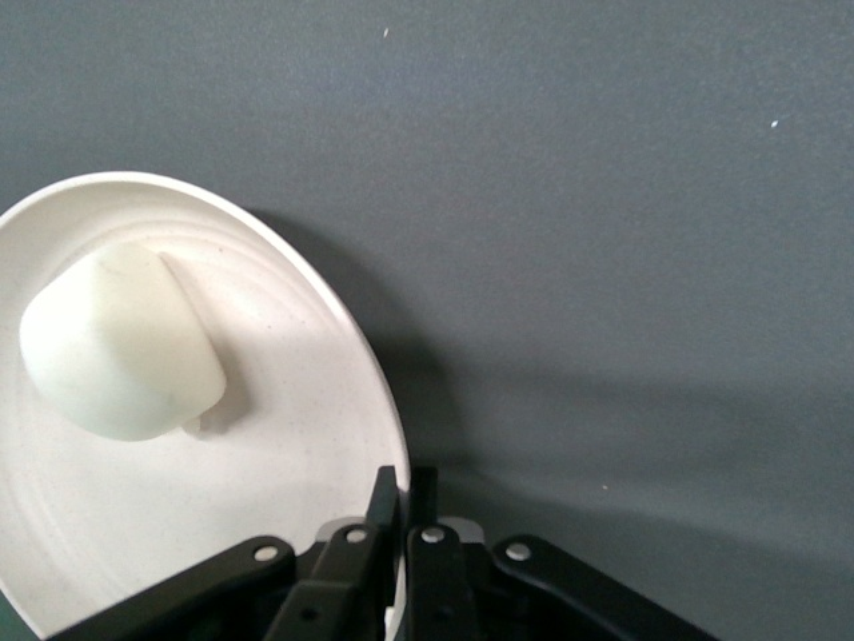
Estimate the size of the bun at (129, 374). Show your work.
Physical span ≈ 5.9 cm
Edges: (71, 268), (161, 433)
Span in pixels = √((161 - 71)² + (433 - 268)²) = 188 px
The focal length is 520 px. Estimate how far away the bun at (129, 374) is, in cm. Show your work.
Depth = focal length × physical span / span in pixels = 520 × 5.9 / 188 = 16.3 cm
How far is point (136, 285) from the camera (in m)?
0.165
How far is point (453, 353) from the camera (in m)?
0.166
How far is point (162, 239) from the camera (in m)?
0.170
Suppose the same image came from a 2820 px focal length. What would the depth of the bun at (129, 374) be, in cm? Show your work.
Depth = focal length × physical span / span in pixels = 2820 × 5.9 / 188 = 88.5 cm
